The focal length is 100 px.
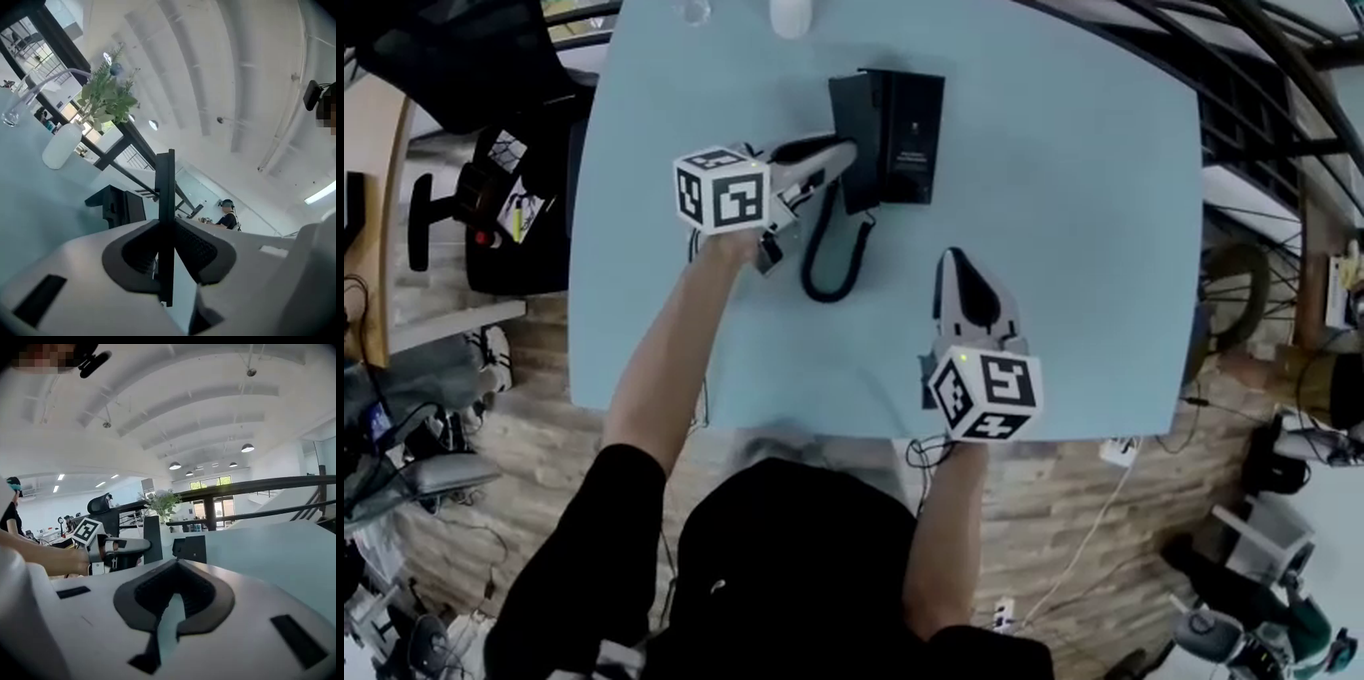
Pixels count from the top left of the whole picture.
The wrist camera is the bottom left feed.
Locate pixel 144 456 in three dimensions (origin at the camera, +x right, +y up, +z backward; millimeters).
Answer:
(-1309, 2935, -4794)

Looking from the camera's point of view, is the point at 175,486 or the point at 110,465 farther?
the point at 175,486

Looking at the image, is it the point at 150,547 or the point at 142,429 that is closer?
the point at 150,547

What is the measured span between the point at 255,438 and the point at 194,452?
3445 millimetres

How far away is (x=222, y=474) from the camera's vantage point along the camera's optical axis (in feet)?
19.807

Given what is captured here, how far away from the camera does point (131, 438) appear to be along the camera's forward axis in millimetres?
3617

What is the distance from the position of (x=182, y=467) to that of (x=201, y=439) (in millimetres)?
2576

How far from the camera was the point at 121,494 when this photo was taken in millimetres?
6356

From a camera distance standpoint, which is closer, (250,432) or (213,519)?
(213,519)

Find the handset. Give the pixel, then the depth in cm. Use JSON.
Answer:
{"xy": [153, 539], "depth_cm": 25.2}

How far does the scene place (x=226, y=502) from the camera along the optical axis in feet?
20.104

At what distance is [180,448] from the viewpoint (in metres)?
4.719

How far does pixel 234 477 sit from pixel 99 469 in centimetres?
762.0

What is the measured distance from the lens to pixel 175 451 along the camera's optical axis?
498.7cm

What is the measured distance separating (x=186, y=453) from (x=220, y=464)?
95.21 inches

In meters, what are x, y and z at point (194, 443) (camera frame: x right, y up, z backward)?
(1.299, 3.519, -4.389)

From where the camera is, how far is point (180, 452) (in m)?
5.017

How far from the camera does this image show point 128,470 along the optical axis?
4.377m
